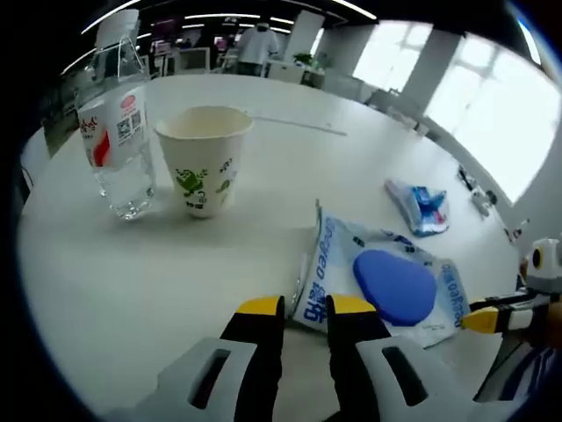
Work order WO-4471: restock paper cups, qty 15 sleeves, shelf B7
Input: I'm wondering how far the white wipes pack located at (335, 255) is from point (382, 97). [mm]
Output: 2562 millimetres
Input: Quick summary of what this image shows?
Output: A wrist-style view of a white table with a bottle, a paper cup and white and blue packets, with gripper fingers at the bottom edge.
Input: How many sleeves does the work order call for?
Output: 15 sleeves
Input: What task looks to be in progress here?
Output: A gripper with yellow-tipped fingers seems to be reaching for a white and blue packet on a white table.
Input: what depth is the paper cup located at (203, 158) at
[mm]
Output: 102 millimetres
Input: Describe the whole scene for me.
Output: A large white table in a bright office-like room holds a clear bottle, a paper cup with green prints, and a white packet with a blue oval on it, plus a smaller packet behind. Black and grey gripper fingers with yellow tips come in from the bottom, and another yellow-tipped gripper shows at the right. Bright windows are on the right, and the background has ceiling lights and some furniture.
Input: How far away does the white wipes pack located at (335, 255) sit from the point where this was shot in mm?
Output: 152 millimetres
